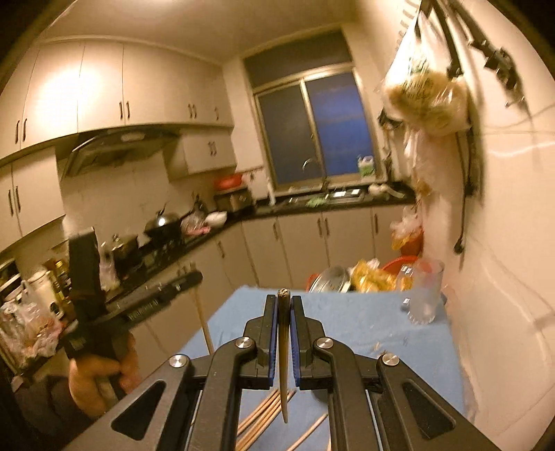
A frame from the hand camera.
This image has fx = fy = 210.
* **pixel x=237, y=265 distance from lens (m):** 1.8
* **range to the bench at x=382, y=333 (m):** 0.4
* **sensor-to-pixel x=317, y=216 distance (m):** 1.5
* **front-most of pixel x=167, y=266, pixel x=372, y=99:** pixel x=167, y=266
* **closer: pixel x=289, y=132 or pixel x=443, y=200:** pixel x=443, y=200
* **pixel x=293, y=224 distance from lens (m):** 1.6
